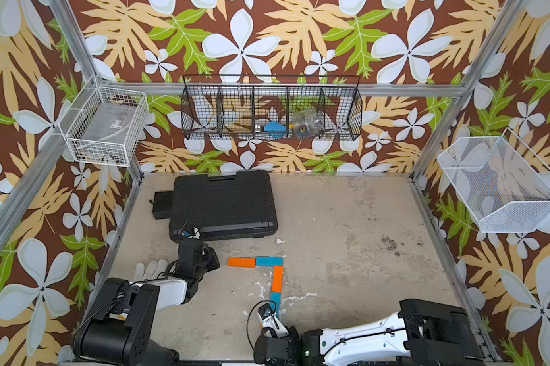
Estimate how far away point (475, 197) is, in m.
0.929
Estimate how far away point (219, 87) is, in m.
0.928
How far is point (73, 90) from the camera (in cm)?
85.4
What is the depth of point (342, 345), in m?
0.531
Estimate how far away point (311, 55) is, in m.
0.885
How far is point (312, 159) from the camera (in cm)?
120.3
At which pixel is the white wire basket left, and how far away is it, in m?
(100, 125), 0.875 m
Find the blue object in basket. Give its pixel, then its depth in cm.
(273, 128), 96.0 cm
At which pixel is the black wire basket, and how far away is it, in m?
(236, 107), 0.980 m
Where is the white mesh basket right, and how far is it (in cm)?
(504, 189), 80.9 cm
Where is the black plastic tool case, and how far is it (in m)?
(199, 208), 1.019 m
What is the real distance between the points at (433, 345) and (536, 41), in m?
0.805
